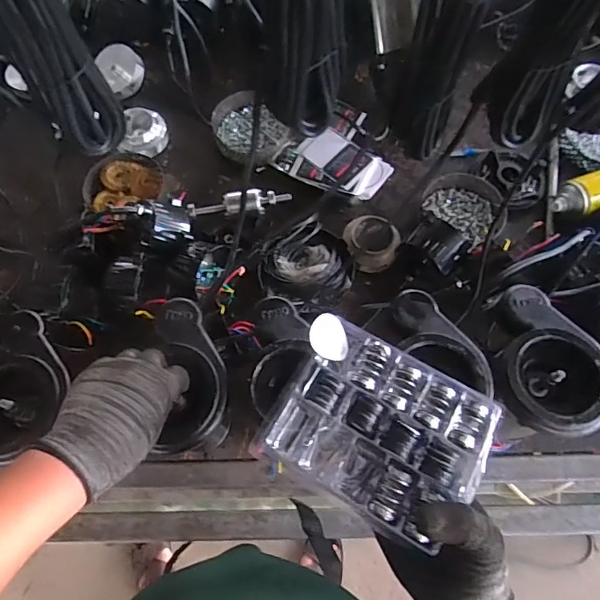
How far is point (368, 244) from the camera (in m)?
0.73
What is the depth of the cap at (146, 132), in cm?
85.2
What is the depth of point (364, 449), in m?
0.39
